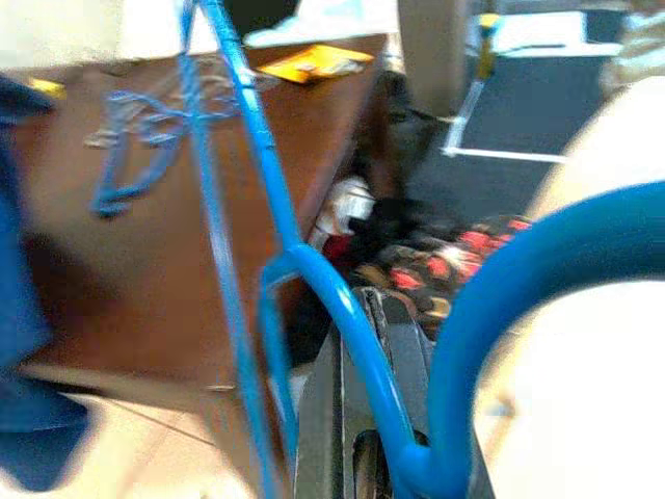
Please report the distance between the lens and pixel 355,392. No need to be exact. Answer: 7 cm.
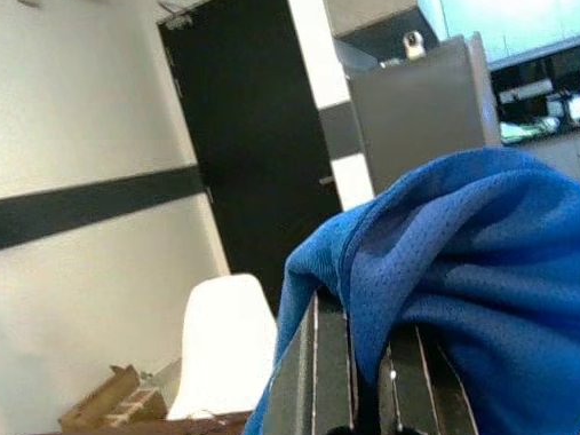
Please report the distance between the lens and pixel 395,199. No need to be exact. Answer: 9 cm.
